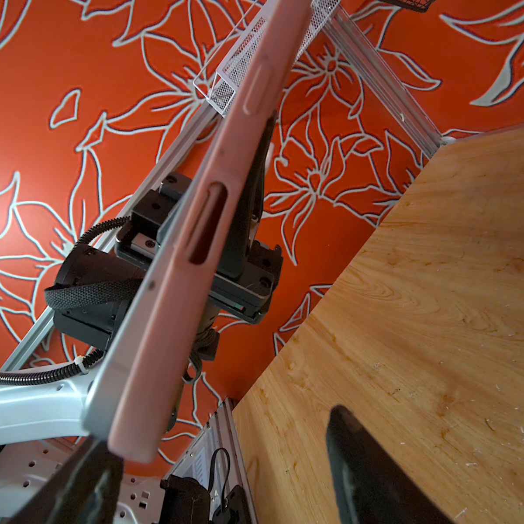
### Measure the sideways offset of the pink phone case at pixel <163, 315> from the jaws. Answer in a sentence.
In the left-right direction, the pink phone case at pixel <163, 315> is displaced from the claw by 1.3 cm left.

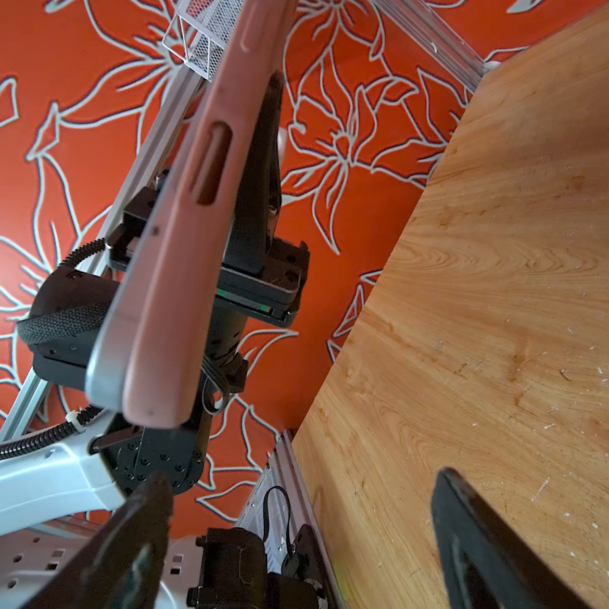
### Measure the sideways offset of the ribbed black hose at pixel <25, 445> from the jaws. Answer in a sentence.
In the left-right direction, the ribbed black hose at pixel <25, 445> is displaced from the claw by 20.0 cm left.

